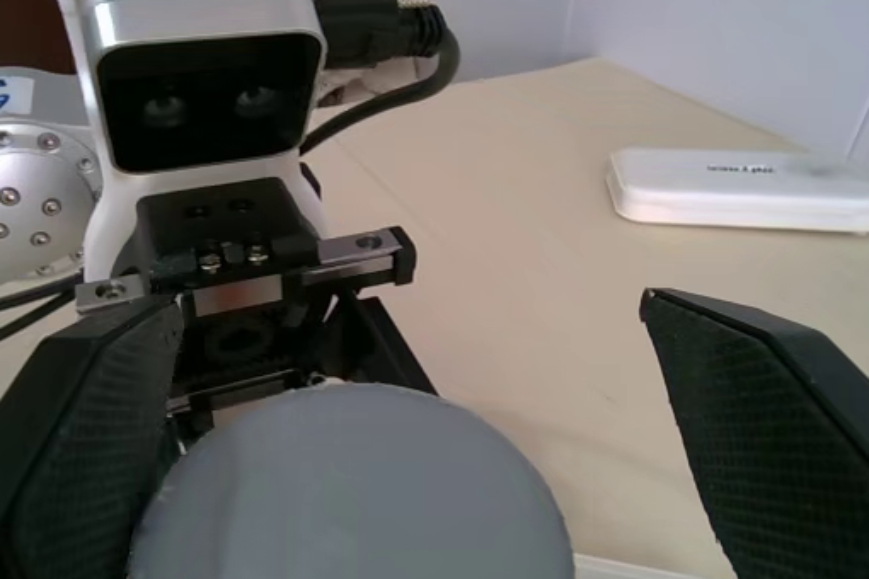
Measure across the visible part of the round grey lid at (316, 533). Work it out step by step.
Physical size ≈ 4.8 cm
Edges: (138, 533), (566, 533)
Apparent size = 566 - 138 = 428 px
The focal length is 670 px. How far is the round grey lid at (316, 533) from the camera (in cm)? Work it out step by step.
Distance = focal length · physical size / apparent size = 670 · 4.8 / 428 = 7.5 cm
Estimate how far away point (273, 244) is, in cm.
14.4
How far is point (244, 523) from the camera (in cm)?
7.3
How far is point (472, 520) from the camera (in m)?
0.075
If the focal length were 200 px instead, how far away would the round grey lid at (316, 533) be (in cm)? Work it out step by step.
Distance = focal length · physical size / apparent size = 200 · 4.8 / 428 = 2.2 cm
